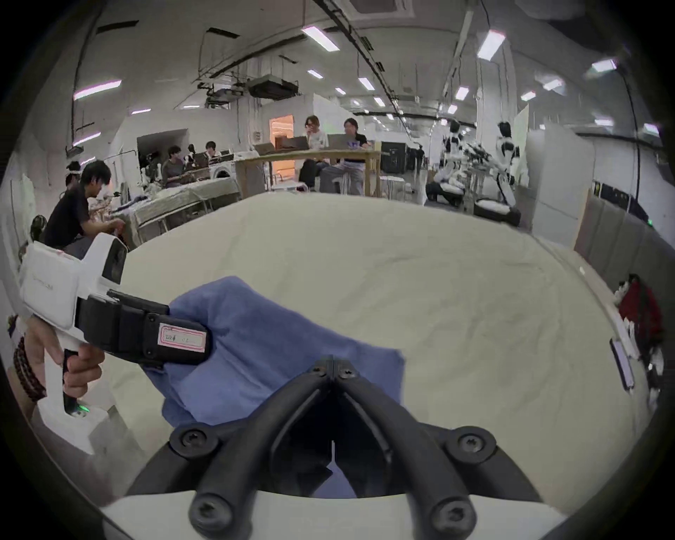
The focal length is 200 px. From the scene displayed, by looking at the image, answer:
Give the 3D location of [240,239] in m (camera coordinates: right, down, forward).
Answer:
(-0.285, -0.089, 0.537)

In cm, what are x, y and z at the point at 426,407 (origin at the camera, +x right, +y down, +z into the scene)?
(9.7, 14.9, 17.0)

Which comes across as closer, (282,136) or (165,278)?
(165,278)

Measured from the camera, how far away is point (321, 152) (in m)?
1.636

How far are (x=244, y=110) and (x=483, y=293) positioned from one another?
8.426 metres

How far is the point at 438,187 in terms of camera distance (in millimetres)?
2989

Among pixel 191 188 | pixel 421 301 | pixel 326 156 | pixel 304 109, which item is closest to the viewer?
pixel 421 301

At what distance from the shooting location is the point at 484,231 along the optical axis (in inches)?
25.66

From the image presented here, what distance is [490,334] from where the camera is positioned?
0.246 metres

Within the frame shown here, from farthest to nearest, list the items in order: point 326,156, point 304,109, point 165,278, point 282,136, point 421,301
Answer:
point 282,136 > point 304,109 > point 326,156 > point 165,278 > point 421,301

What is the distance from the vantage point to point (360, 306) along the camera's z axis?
1.018ft

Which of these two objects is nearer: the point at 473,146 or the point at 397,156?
the point at 473,146

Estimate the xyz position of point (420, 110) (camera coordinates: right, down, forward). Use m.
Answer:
(3.249, -6.280, 5.804)

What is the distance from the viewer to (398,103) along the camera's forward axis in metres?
5.892

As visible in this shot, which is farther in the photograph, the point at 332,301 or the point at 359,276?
the point at 359,276

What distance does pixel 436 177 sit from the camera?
3.080 metres

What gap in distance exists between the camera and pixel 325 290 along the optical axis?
343 mm

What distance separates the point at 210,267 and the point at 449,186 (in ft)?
12.099

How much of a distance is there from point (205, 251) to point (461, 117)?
30.041ft

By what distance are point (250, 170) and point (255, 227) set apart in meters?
2.139

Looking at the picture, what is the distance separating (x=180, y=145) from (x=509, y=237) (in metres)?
7.798

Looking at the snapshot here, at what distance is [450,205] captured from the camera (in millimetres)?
3040

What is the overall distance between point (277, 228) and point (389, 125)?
841.4 centimetres
